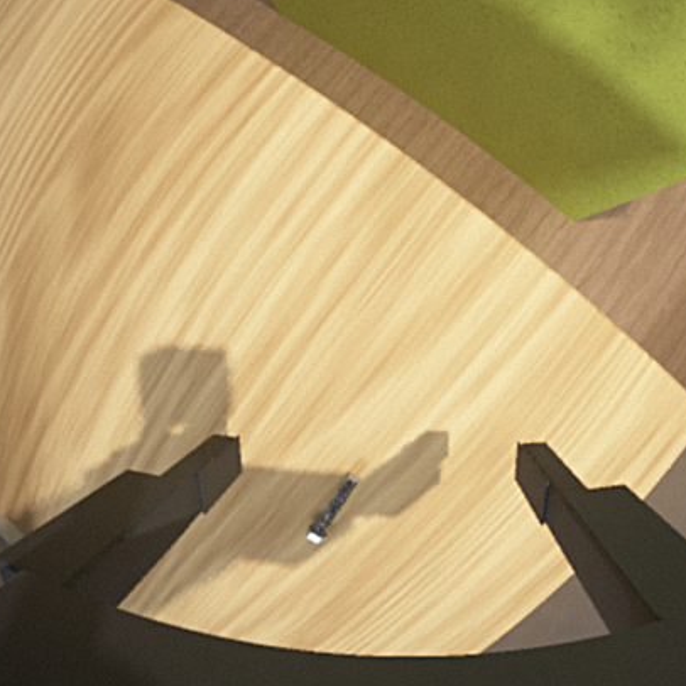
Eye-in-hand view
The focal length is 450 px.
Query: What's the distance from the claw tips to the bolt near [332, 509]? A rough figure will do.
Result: 11cm away.
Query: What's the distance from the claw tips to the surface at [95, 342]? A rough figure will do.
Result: 23cm away.
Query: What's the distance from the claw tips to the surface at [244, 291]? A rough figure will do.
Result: 14cm away.
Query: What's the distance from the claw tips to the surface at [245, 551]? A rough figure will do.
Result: 18cm away.
